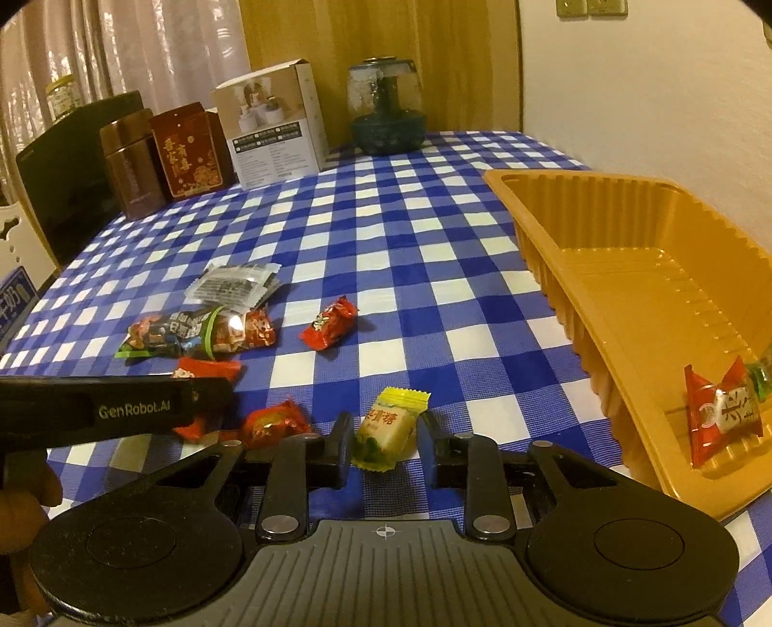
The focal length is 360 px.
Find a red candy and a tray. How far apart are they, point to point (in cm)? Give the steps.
Red candy: pixel (333, 323), depth ≈ 22.4 cm
Tray: pixel (652, 284), depth ≈ 23.3 cm
Difference across the image ≈ 25.2 cm
Depth difference = 23.3 − 22.4 = 0.9 cm
Total distance = √(difference across the image² + depth difference²) = √(25.2² + 0.9²) = 25.2 cm
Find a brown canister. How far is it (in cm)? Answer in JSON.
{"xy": [135, 170], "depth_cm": 47.1}
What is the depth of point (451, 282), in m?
0.26
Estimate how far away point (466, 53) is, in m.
0.51
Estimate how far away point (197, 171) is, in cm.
50.9
